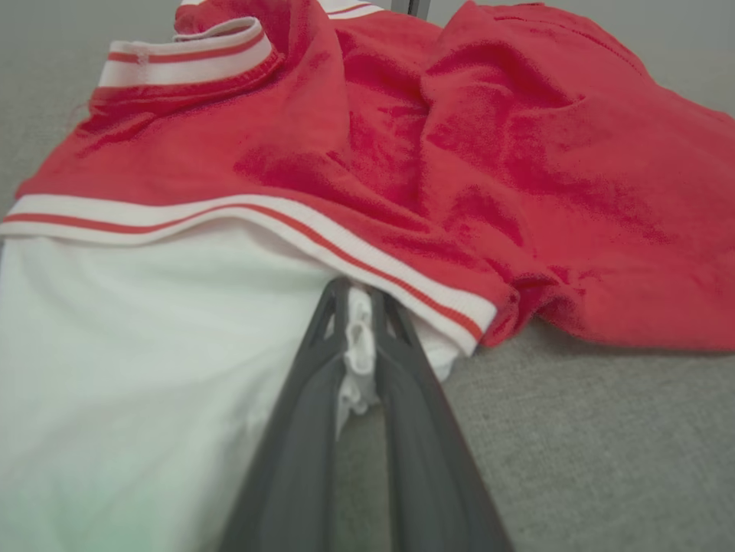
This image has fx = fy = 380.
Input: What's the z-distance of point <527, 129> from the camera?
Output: 16 cm
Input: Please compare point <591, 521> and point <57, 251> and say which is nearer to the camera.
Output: point <591, 521>
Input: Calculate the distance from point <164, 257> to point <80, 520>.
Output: 7 cm
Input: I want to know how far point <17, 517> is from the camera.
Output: 8 cm
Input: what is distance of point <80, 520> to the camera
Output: 8 cm
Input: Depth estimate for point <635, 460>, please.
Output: 10 cm
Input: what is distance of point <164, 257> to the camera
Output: 11 cm
